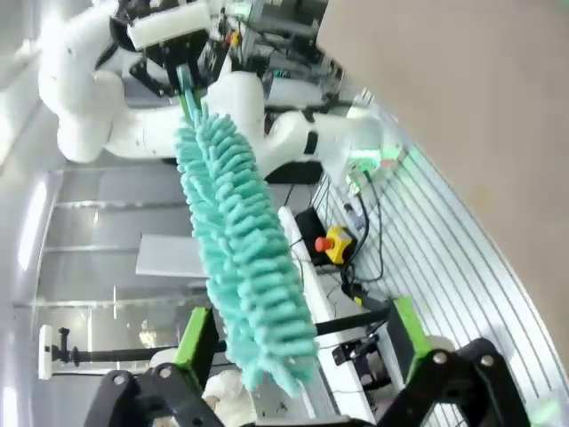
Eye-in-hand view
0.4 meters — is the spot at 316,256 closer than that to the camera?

nope

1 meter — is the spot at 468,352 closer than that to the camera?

yep

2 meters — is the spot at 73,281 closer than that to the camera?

nope

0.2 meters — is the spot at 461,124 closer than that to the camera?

nope

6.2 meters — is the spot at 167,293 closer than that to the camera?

yep

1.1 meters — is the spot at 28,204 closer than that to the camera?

nope

